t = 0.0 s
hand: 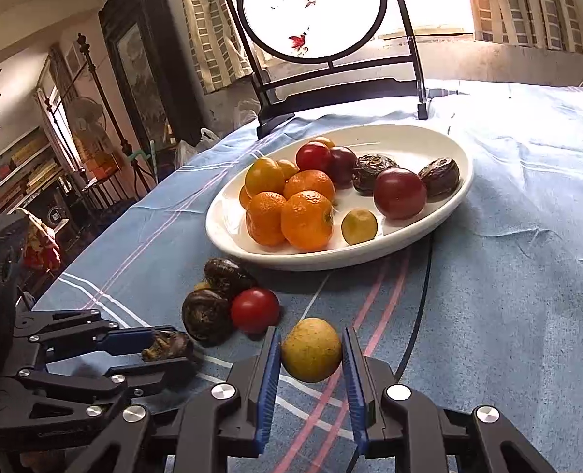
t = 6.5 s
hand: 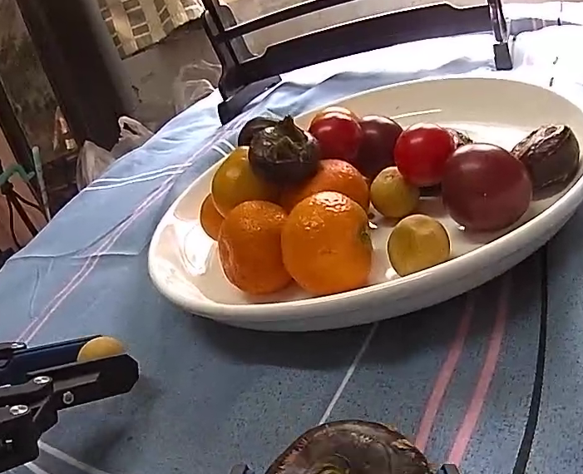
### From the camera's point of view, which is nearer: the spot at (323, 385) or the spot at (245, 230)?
spot at (323, 385)

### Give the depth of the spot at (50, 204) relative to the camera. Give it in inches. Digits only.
74.8

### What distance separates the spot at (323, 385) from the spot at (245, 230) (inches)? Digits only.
3.2

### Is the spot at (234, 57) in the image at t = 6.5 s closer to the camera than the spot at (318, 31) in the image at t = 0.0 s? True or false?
False.

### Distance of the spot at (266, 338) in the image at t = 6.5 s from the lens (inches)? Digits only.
9.0

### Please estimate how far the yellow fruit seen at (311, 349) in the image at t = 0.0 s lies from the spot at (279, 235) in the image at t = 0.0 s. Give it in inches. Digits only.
5.2

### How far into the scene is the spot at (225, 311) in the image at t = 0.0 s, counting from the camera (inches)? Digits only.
7.3

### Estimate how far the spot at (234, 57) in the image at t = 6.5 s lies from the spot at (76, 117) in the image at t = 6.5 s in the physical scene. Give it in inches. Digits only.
46.4

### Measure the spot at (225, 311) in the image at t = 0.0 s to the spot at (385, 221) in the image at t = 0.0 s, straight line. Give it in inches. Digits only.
5.5

